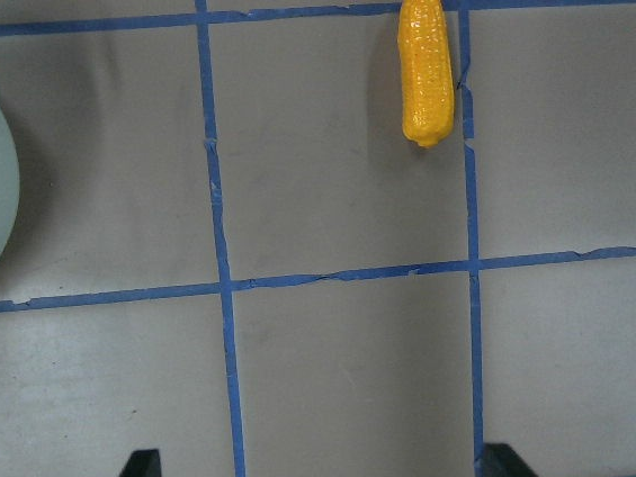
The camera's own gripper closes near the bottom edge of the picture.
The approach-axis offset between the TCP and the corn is 29 centimetres.
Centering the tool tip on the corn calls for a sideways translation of 11 centimetres to the right.
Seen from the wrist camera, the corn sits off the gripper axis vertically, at 19 centimetres up.
